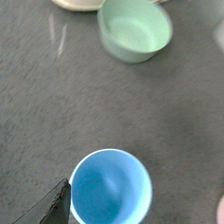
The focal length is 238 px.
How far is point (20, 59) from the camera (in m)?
0.341
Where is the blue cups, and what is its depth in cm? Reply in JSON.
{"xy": [111, 191], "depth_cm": 30.4}
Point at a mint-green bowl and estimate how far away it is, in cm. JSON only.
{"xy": [135, 26], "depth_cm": 42.4}
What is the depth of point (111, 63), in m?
0.386
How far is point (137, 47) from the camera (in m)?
0.406
